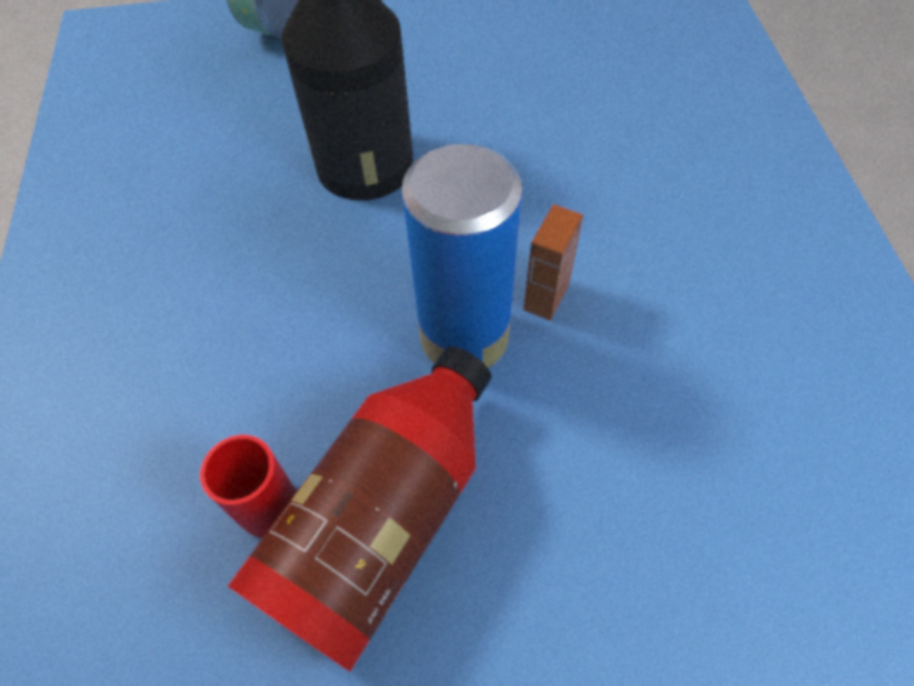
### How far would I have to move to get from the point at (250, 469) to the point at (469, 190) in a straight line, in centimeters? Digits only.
18

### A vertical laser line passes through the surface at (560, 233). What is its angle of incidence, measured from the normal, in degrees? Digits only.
0

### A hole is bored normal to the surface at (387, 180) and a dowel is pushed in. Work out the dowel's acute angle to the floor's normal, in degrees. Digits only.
89

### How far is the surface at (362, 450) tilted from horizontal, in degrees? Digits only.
17

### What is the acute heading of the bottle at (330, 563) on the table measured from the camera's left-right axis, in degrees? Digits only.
59

